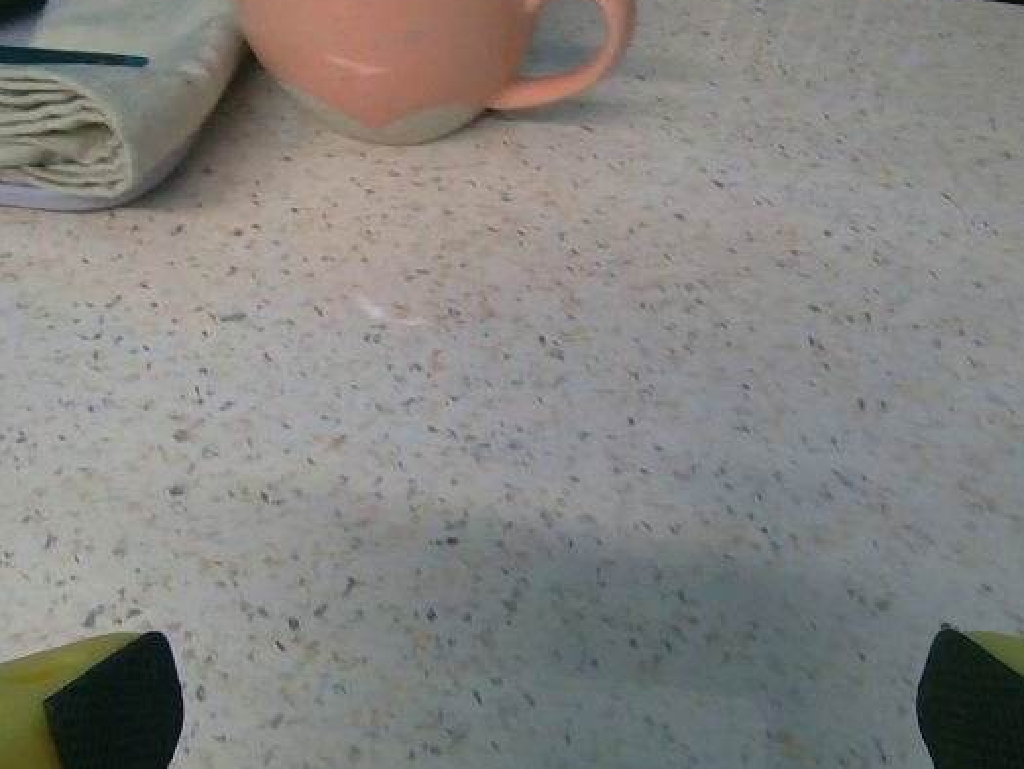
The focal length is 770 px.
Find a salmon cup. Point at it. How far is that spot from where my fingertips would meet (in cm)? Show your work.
Where the fingertips would meet: pixel (546, 673), depth ≈ 9.3 cm
Salmon cup: pixel (386, 16), depth ≈ 22.9 cm
Forward = object depth − fingertip depth = 22.9 − 9.3 = 13.6 cm
Right of the fingertips ≈ -4.6 cm
Down from the fingertips ≈ -14.6 cm
Distance = √(forward² + right² + down²) = √(13.6² + (-4.6)² + (-14.6)²) = 20.5 cm
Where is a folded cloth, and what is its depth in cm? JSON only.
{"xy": [61, 75], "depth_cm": 21.8}
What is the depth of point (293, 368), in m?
0.229
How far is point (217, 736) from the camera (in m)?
0.169
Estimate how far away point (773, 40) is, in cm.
36.0
